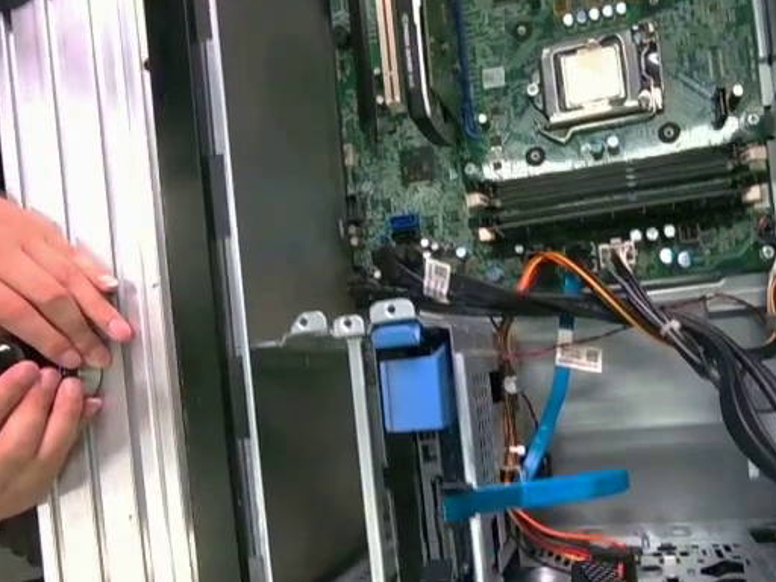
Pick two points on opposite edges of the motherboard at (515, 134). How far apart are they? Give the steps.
Actual size: about 25.0 cm
Edge pixels: (343, 134), (770, 134)
Size in the image = 770 - 343 = 427 px
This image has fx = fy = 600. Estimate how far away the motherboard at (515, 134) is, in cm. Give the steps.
Distance = focal length * actual size / size in the image = 600 * 25.0 / 427 = 35.1 cm
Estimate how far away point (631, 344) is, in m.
0.356
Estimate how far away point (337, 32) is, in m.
0.370
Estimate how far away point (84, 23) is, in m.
0.448
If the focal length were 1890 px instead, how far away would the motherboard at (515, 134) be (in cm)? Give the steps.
Distance = focal length * actual size / size in the image = 1890 * 25.0 / 427 = 110.7 cm
